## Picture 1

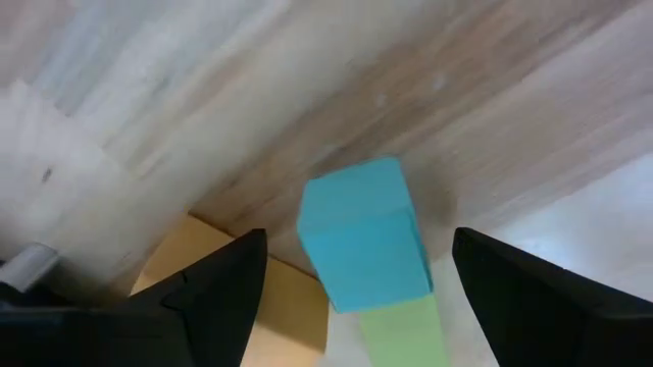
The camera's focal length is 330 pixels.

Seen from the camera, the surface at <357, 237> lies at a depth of 8 cm.
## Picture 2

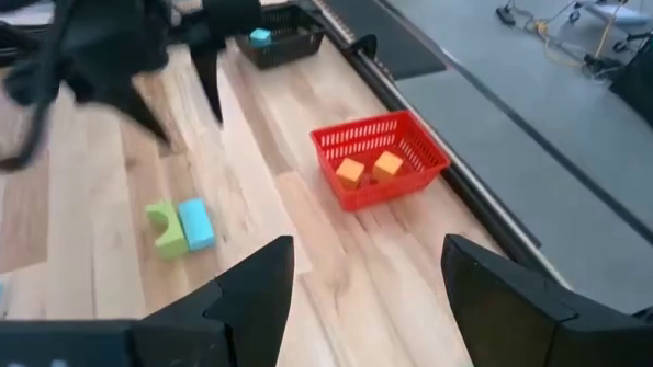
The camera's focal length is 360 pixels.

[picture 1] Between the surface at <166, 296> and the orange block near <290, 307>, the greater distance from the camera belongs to the orange block near <290, 307>.
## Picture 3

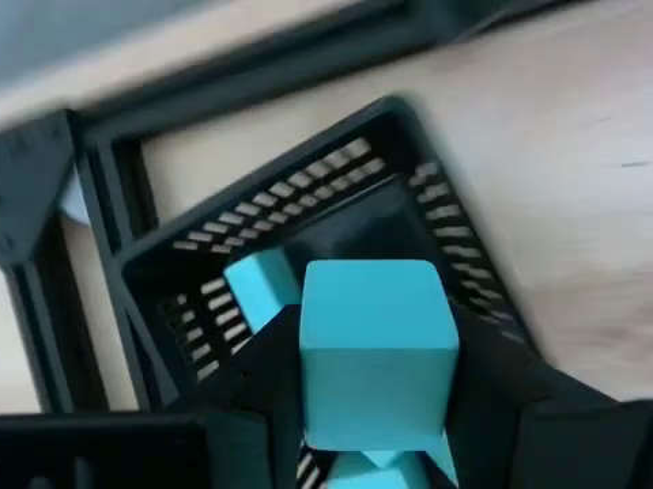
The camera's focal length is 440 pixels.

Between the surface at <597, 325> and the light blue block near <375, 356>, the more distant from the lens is the surface at <597, 325>.
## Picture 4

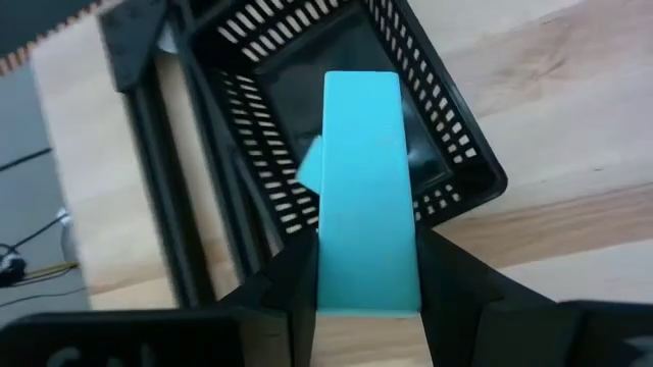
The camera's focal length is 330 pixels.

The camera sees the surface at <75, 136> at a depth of 28 cm.
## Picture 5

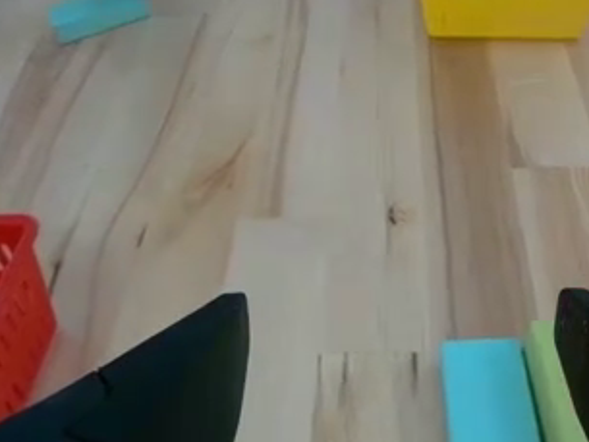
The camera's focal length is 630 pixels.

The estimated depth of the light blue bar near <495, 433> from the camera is 20 cm.
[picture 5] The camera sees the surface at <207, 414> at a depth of 9 cm.
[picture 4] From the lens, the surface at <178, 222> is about 24 cm away.
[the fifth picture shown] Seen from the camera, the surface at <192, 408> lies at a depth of 8 cm.
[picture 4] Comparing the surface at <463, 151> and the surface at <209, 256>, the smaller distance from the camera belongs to the surface at <463, 151>.
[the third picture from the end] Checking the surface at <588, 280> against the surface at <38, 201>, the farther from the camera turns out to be the surface at <38, 201>.
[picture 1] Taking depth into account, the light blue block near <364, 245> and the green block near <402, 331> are 8 cm apart.
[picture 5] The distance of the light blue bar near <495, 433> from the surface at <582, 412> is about 12 cm.
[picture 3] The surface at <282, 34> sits 17 cm from the camera.
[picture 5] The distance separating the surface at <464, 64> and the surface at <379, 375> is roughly 20 cm.
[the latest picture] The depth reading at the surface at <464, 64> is 35 cm.
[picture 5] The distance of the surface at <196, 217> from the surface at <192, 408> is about 23 cm.
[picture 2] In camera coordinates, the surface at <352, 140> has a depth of 50 cm.
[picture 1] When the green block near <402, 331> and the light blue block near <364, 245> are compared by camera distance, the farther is the green block.
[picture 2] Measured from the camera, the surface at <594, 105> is 220 cm away.
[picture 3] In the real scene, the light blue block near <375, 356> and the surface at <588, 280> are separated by 12 cm, point to point.
